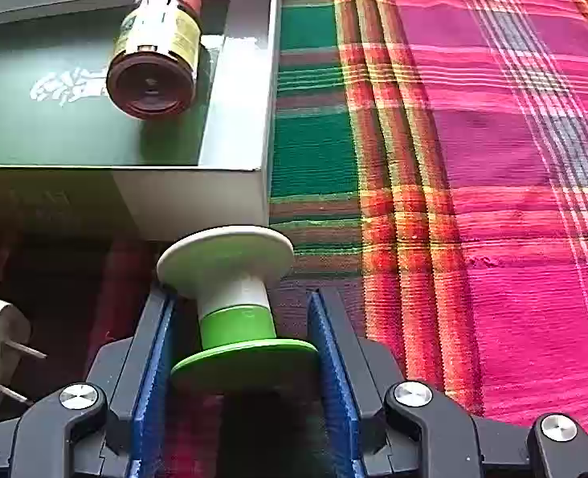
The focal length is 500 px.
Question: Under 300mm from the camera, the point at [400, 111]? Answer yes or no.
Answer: yes

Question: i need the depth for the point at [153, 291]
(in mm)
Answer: about 114mm

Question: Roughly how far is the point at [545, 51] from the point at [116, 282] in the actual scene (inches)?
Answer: about 8.1in

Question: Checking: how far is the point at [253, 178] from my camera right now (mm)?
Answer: about 117mm

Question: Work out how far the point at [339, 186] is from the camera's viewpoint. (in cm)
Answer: about 15.6cm

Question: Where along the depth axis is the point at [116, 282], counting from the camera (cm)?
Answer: about 13.9cm

